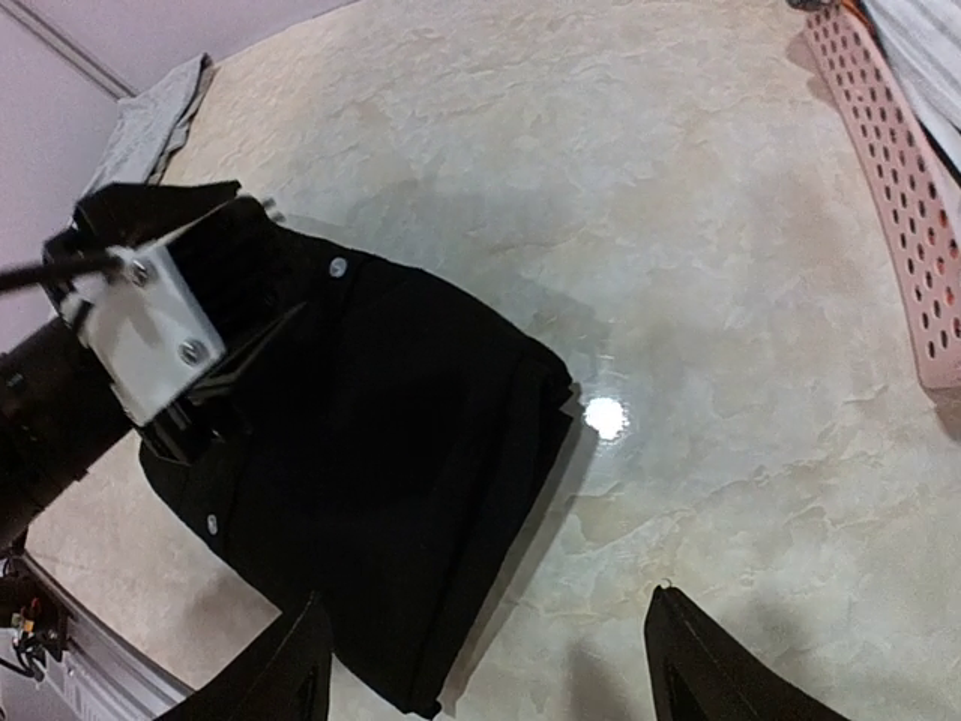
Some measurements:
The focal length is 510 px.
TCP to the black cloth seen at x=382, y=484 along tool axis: 0.130 meters
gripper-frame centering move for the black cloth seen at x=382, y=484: 0.049 meters to the left, 0.068 meters down
